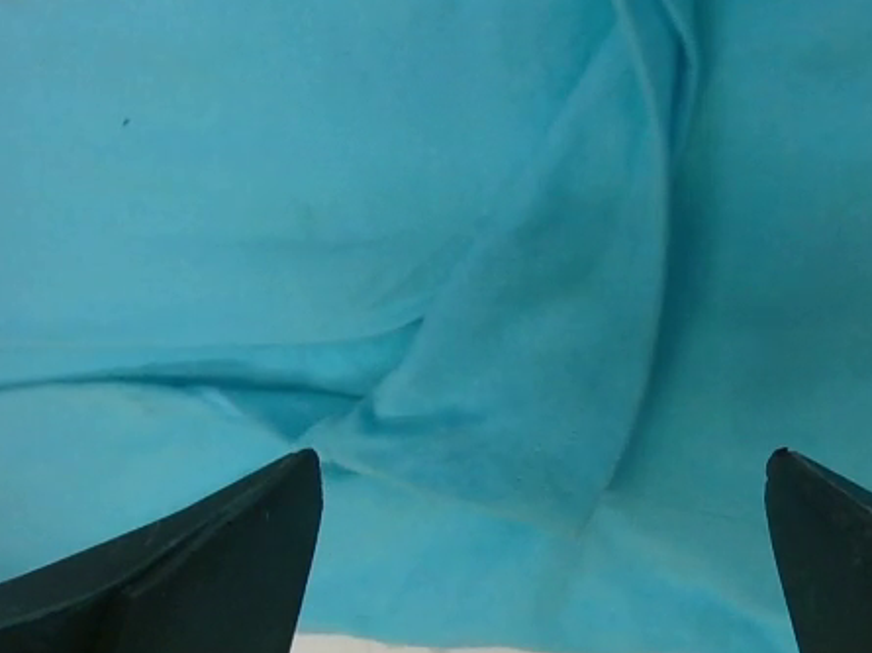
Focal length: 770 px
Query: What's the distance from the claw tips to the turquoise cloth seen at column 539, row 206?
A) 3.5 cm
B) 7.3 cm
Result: B) 7.3 cm
